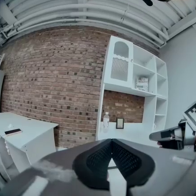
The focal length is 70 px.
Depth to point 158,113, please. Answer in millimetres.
809 millimetres, roughly.

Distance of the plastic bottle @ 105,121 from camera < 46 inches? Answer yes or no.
Yes

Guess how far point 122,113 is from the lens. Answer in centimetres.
Roughly 94 centimetres.

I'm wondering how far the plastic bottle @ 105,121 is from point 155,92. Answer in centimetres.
Close to 74 centimetres.

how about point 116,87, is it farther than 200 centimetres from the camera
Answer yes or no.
No

